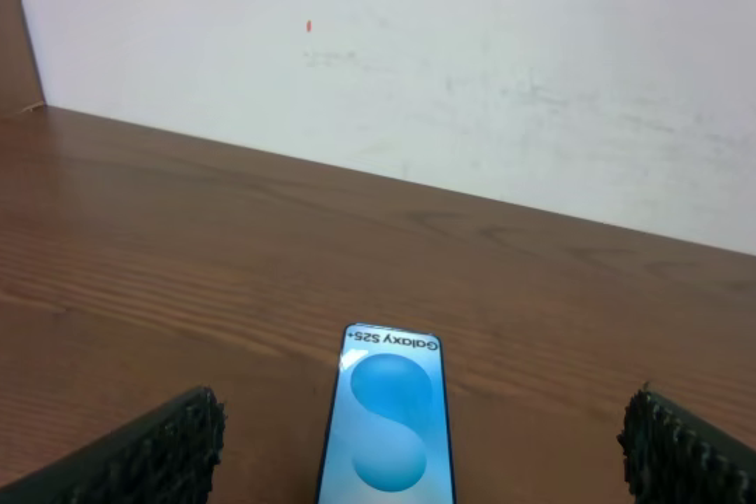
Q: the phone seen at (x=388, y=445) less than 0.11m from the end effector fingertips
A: No.
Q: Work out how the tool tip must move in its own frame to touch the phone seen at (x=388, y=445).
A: Left: 0.022m, down: 0.148m and forward: 0.119m.
